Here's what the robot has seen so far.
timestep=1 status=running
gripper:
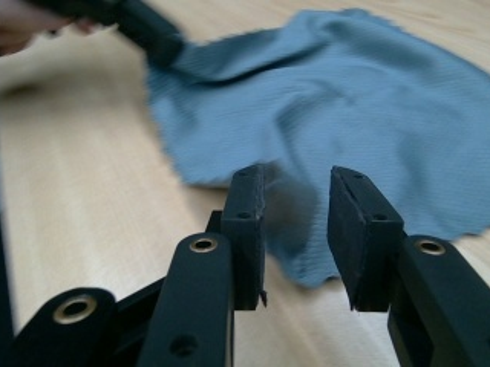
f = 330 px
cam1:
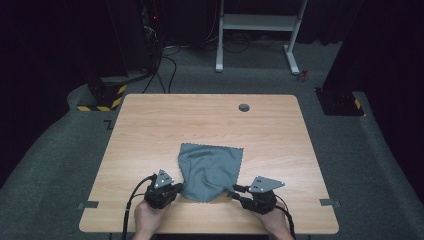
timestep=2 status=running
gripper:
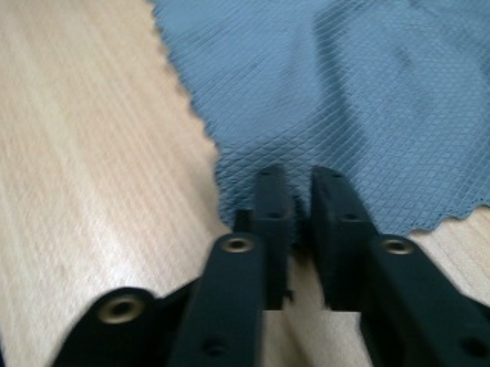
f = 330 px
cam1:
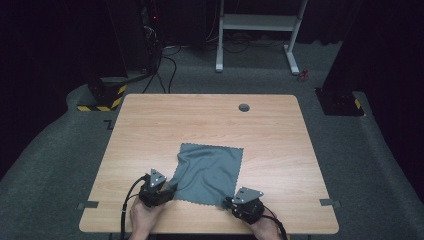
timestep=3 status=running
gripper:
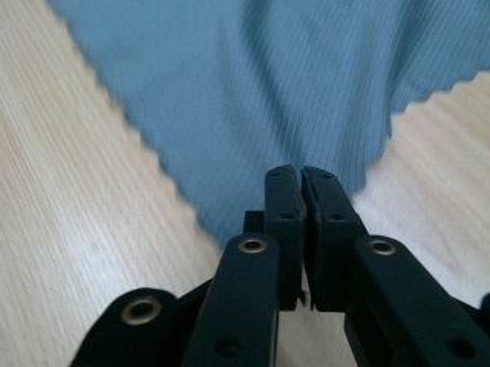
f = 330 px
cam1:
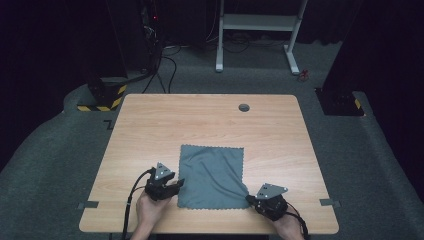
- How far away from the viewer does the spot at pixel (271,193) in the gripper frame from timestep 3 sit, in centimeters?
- 8.7 centimetres
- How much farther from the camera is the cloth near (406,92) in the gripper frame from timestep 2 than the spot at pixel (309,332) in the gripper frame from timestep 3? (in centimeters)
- 3.3 centimetres
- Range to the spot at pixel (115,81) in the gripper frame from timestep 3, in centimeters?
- 15.1 centimetres
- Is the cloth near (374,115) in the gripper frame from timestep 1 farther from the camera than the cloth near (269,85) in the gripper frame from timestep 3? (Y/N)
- Y
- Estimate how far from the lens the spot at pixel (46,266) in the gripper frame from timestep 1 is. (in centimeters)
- 16.8 centimetres
